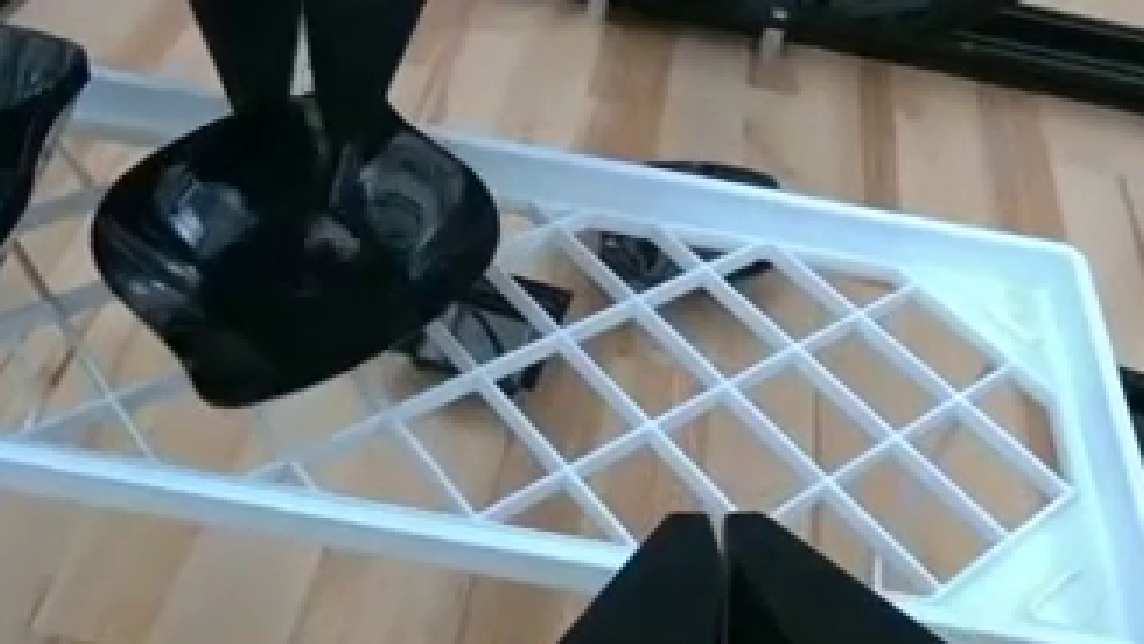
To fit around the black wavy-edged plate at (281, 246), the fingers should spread 8.2cm.
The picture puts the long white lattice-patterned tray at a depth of 29.0cm.
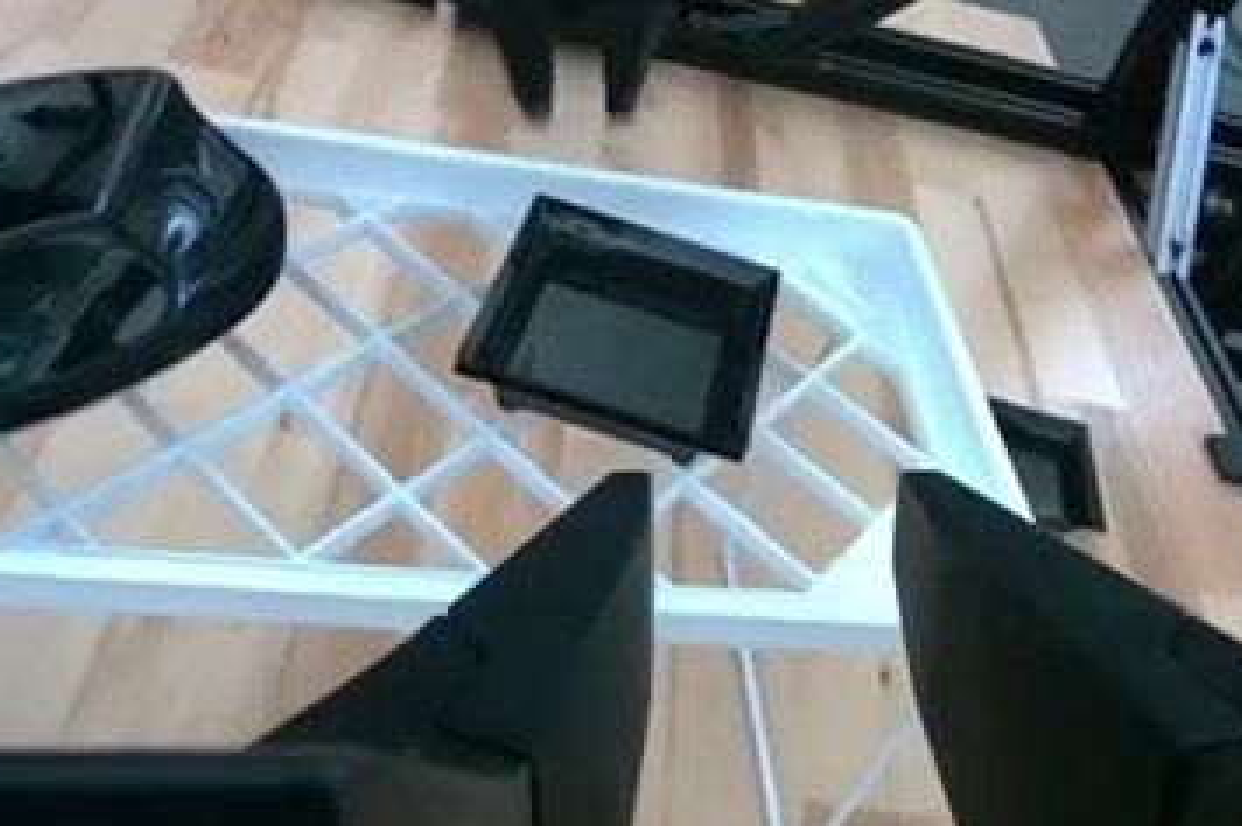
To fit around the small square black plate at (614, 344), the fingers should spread 6.4cm.
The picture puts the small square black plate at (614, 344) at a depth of 26.0cm.
